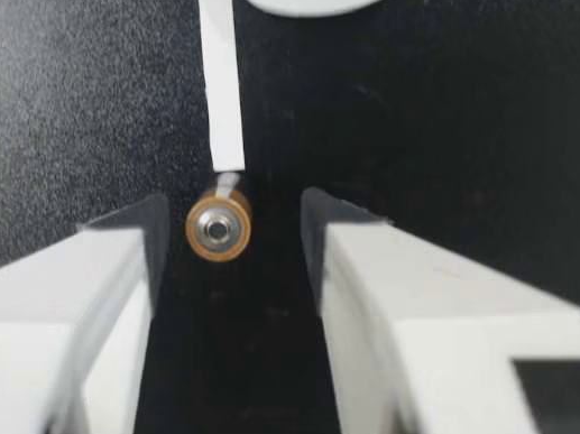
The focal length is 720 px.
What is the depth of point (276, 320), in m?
0.203
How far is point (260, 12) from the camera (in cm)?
19.0
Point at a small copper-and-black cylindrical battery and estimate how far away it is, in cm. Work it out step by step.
Location: (220, 219)
Opposite edges: (188, 214), (250, 218)
Span in pixels = √((250 - 188)² + (218 - 214)²) = 62 px
True span ≈ 1.3 cm
Depth = focal length × true span / span in pixels = 720 × 1.3 / 62 = 15.1 cm
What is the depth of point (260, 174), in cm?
19.7
